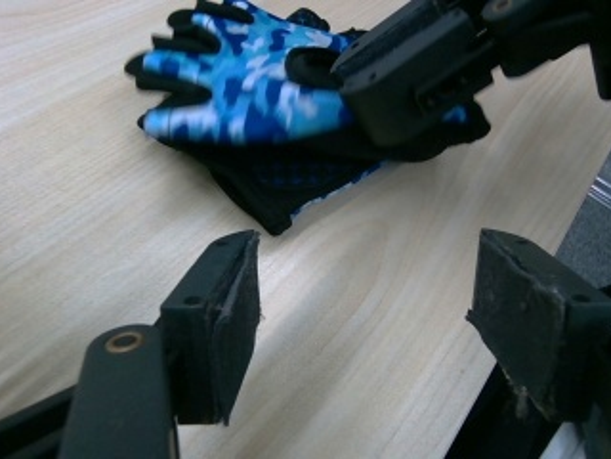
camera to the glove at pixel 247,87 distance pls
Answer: 5.5 in.
